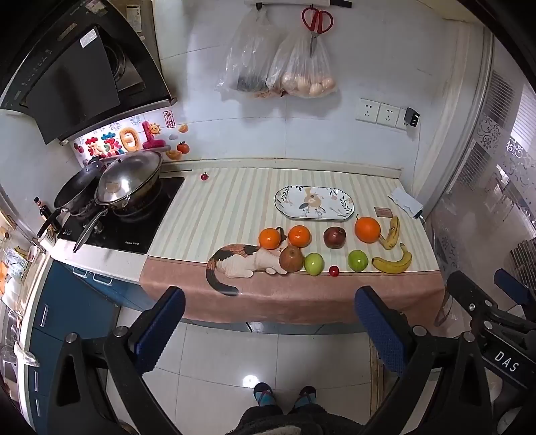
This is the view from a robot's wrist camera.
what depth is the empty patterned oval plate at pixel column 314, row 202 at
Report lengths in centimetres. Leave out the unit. 70.6
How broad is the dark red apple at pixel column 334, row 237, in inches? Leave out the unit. 2.6
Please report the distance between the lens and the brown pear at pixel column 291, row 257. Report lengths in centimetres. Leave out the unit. 51.5
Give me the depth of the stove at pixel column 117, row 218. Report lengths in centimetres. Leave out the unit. 69.0
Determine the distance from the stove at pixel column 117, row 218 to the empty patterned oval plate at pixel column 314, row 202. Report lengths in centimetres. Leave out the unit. 79.5
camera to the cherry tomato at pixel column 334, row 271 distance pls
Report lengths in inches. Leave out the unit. 20.6
